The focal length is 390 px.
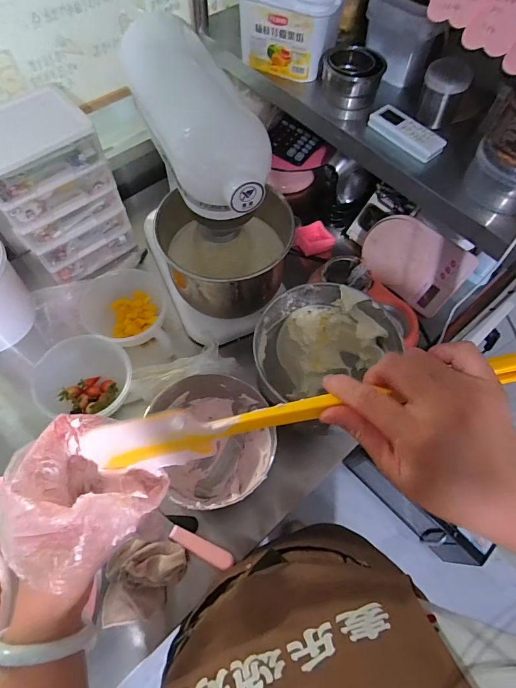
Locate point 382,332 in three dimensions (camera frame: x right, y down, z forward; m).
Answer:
(0.198, -0.018, 0.617)

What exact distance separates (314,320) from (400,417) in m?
0.46

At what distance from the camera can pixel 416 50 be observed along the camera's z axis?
2.067 ft

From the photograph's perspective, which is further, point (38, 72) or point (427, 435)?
point (38, 72)

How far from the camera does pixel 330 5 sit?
0.59 meters

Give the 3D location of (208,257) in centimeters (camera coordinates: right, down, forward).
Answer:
(-9.4, -16.4, 72.8)

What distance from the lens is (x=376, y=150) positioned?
0.64 metres

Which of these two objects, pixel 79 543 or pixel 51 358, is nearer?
pixel 79 543

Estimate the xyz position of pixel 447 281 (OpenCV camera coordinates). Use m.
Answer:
(0.374, -0.124, 0.763)

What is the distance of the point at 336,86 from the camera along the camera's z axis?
0.65 metres

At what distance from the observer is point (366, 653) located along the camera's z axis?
0.27 m

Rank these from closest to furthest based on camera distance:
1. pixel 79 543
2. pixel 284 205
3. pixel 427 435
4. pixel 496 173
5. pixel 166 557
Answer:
pixel 427 435, pixel 79 543, pixel 496 173, pixel 166 557, pixel 284 205

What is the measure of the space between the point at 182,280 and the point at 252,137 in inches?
11.15

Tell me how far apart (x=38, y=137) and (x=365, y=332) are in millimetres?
615

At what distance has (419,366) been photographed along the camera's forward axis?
9.96 inches

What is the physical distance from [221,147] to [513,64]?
0.33m

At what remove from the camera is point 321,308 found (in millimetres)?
683

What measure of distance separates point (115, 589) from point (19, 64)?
875 mm

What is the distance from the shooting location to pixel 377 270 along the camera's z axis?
848 mm

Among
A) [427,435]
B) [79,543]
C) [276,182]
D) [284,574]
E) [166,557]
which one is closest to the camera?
[427,435]

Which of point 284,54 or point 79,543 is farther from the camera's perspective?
point 284,54

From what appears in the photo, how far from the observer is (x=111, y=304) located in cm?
77.7

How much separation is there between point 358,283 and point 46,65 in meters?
0.70
